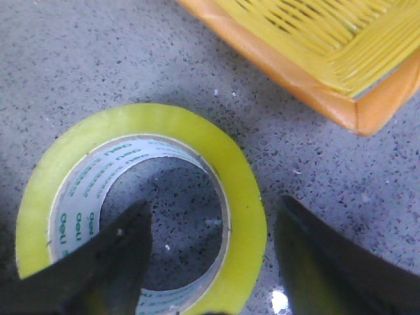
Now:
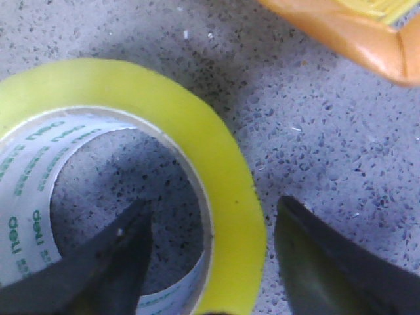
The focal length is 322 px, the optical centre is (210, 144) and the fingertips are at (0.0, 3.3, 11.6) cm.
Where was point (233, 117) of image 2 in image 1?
[247, 154]
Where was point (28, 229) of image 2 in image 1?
[86, 226]
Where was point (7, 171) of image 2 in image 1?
[85, 176]
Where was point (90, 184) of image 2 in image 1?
[133, 197]
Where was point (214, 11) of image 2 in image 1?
[237, 77]
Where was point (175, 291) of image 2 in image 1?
[188, 288]
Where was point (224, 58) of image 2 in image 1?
[243, 111]
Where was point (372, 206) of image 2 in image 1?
[351, 231]
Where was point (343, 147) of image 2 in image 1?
[330, 183]
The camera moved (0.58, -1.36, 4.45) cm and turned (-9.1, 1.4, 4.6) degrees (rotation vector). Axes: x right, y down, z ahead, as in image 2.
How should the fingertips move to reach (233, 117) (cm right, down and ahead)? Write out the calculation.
Same point in image 1: (247, 154)
Lens distortion: small
With the camera's turn undone = (247, 154) rotated by (9.1, -1.4, -4.6) degrees = (238, 100)
Shift in y = 100 - 117 = -17 px
Pixels from centre = 100 - 144 = -44 px
Depth = (focal length * move down - pixels from centre * move ahead) / shift = (322 * (-1.36) - (-44) * 4.45) / (-17) = (-437.92 - (-195.8)) / (-17) = -242.12 / (-17) = 14.2 cm
Right of the camera = (x - centre x) * depth / focal length = (233 - 210) * 14.2 / 322 = 1.0 cm
Down from the camera = (y - centre y) * depth / focal length = (117 - 144) * 14.2 / 322 = -1.2 cm
Offset = (right, down, depth) - fingertips = (1.0, -1.2, 14.2) - (0.0, 3.3, 11.6) = (1.0, -4.5, 2.6) cm
Would the fingertips close on that exact spot? no
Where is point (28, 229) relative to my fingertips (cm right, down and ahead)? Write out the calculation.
Same point in image 1: (86, 226)
Lens distortion: small
With the camera's turn undone = (86, 226) rotated by (9.1, -1.4, -4.6) degrees = (86, 183)
Shift in x = 86 - 28 = 58 px
Pixels from centre = 86 - 210 = -124 px
Depth = (focal length * move right - pixels from centre * move ahead) / shift = (322 * 0.58 - (-124) * 4.45) / 58 = (186.76 - (-551.8)) / 58 = 738.56 / 58 = 12.7 cm
Right of the camera = (x - centre x) * depth / focal length = (28 - 210) * 12.7 / 322 = -7.2 cm
Down from the camera = (y - centre y) * depth / focal length = (229 - 144) * 12.7 / 322 = 3.4 cm
Offset = (right, down, depth) - fingertips = (-7.2, 3.4, 12.7) - (0.0, 3.3, 11.6) = (-7.2, 0.1, 1.1) cm
Would the fingertips close on that exact spot? no
